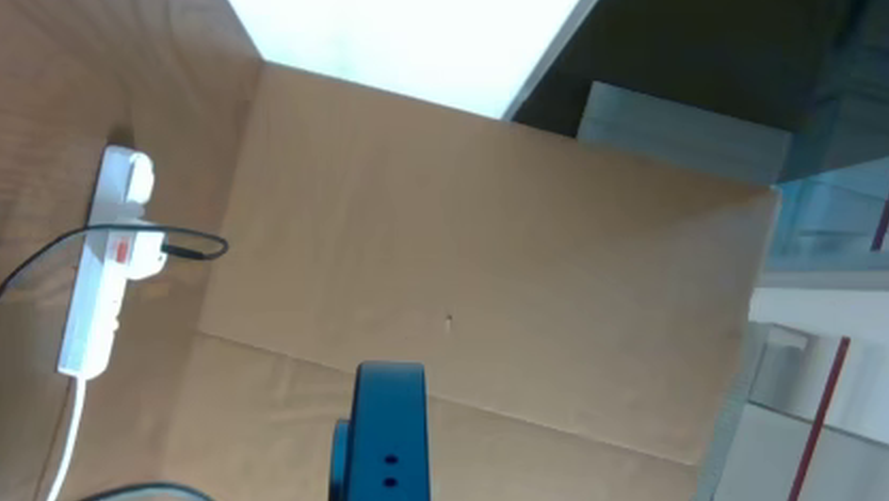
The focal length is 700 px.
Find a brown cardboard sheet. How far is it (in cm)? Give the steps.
Pixel: (465, 244)
Edges: (452, 398), (522, 126)
Size in pixels = √((522 − 452)² + (398 − 126)²) = 281 px
Real size ≈ 40.5 cm
Distance from the camera = focal length × real size ÷ size in pixels = 700 × 40.5 ÷ 281 = 100.9 cm
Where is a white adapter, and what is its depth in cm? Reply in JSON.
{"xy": [124, 254], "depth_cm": 59.2}
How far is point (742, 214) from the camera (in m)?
0.966
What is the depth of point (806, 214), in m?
3.212
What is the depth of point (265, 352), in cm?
104.7
